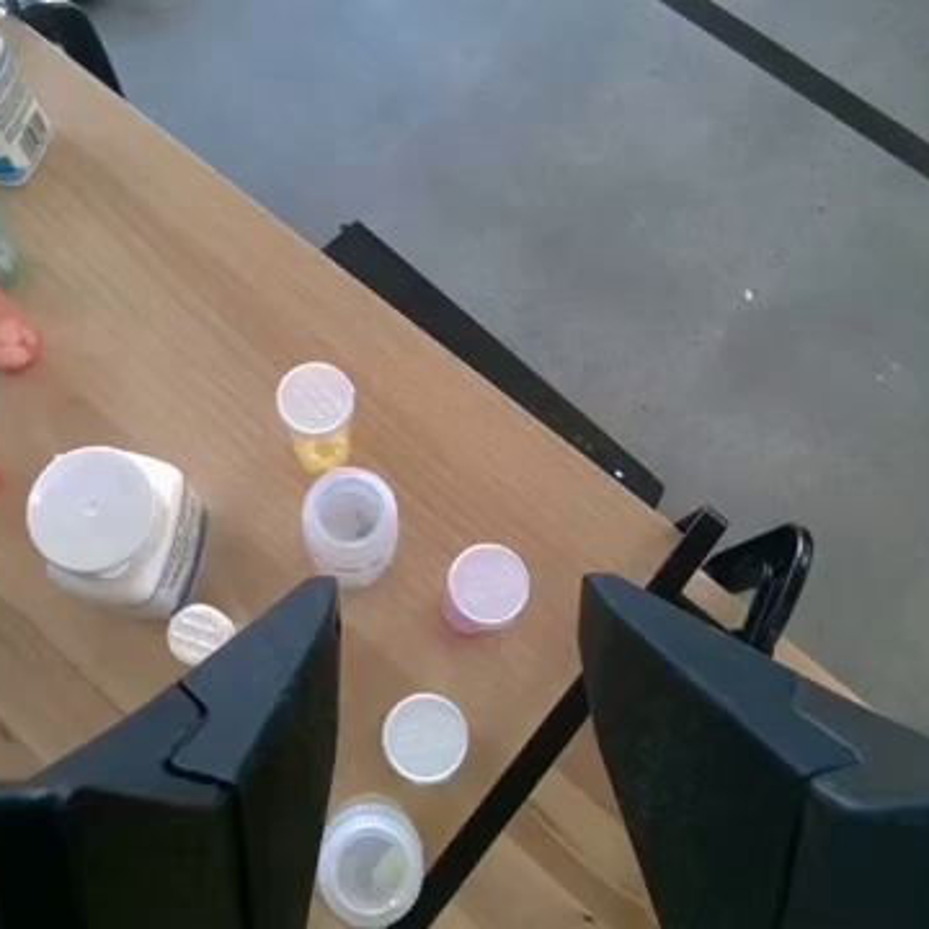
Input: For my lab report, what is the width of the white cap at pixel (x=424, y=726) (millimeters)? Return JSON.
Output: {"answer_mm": 30}
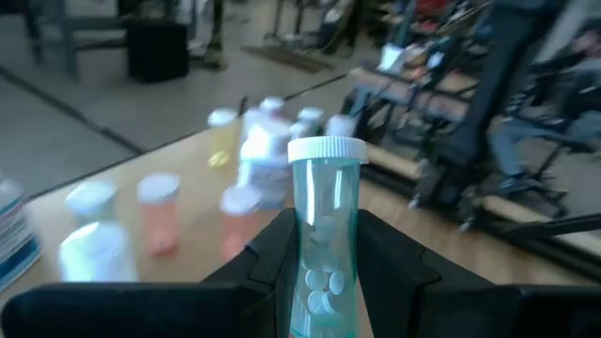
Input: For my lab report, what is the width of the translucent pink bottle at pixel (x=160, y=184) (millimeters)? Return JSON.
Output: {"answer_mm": 24}
